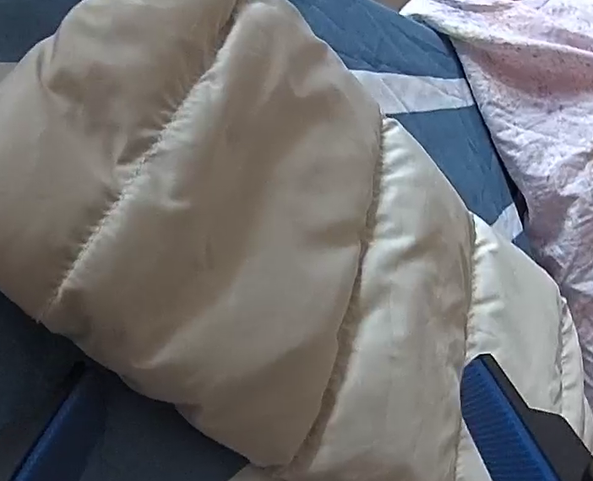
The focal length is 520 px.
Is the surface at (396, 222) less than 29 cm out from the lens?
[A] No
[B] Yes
B
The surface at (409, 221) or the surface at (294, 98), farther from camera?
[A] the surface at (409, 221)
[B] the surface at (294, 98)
A
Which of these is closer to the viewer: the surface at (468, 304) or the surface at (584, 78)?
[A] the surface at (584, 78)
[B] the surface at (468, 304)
B
